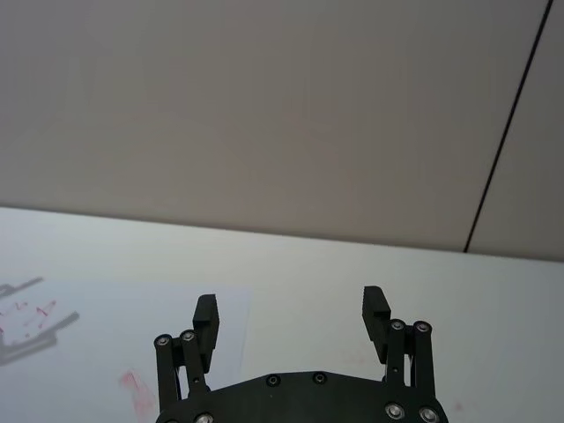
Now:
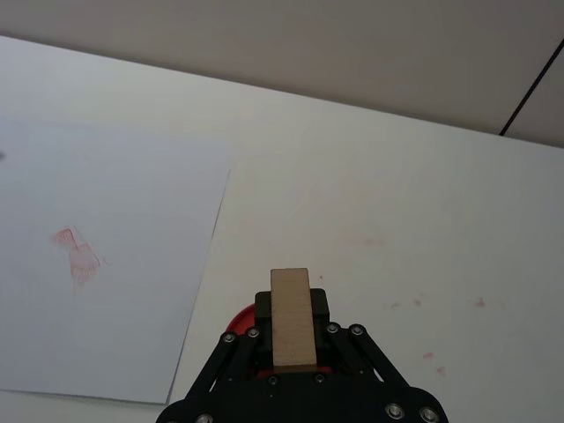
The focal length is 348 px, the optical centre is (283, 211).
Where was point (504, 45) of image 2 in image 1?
[446, 189]
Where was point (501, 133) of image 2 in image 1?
[465, 250]
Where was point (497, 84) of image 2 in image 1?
[450, 215]
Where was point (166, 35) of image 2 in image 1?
[192, 203]
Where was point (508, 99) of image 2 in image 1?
[461, 224]
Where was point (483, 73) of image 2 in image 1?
[437, 208]
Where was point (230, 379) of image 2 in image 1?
on the gripper
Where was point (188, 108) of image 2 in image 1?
[212, 261]
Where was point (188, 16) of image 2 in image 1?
[208, 189]
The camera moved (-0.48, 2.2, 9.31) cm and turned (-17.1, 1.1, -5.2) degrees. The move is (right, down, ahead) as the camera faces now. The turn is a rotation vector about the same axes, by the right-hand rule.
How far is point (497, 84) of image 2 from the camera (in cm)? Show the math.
Same point in image 1: (450, 215)
Lens distortion: small
With the camera's turn undone = (450, 215) rotated by (17.1, -1.1, 5.2) degrees = (451, 125)
Parallax in x = 451 - 497 = -46 px
Pixels from centre = 451 - 283 = 168 px
Depth = (focal length * move right - pixels from centre * move ahead) / parallax = (348 * (-0.48) - 168 * 9.31) / (-46) = (-167.04 - 1564.08) / (-46) = -1731.12 / (-46) = 37.6 cm
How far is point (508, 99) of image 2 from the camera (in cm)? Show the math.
Same point in image 1: (461, 224)
Lens distortion: small
With the camera's turn undone = (461, 224) rotated by (17.1, -1.1, 5.2) degrees = (460, 135)
Parallax in x = 460 - 508 = -48 px
Pixels from centre = 460 - 283 = 177 px
Depth = (focal length * move right - pixels from centre * move ahead) / parallax = (348 * (-0.48) - 177 * 9.31) / (-48) = (-167.04 - 1647.87) / (-48) = -1814.91 / (-48) = 37.8 cm
